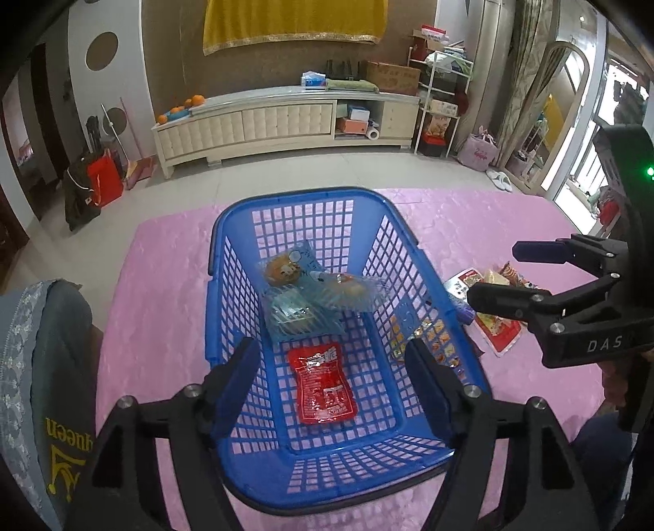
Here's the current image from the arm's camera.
Depth ordering question: the spot at pixel (310,84) in front of the spot at pixel (235,402) relative to the camera? Write 1 for yes and 0 for no.
0

What's the depth of the spot at pixel (332,369) in this frame? Write numbers in words.
twenty-six centimetres

So how far away from us is the spot at pixel (432,79) in this picture? Write numbers in words.
one hundred fifteen centimetres

What depth would a depth sensor at the camera report for the spot at pixel (365,211)? Write numbers in words.
twenty-seven centimetres

Estimate the distance between the camera and the spot at pixel (458,347). Write numbers in words.
sixteen centimetres

Could you tell me how far apart the spot at pixel (332,369) and the spot at pixel (365,211) really are? Write numbers in words.
eighteen centimetres

I'd like the distance from the camera to the spot at pixel (118,274). Write numbers in words.
eighty-five centimetres

Could you work out the distance between the spot at pixel (118,274) and the spot at pixel (458,347)? Write numbers in words.
one hundred twenty-eight centimetres

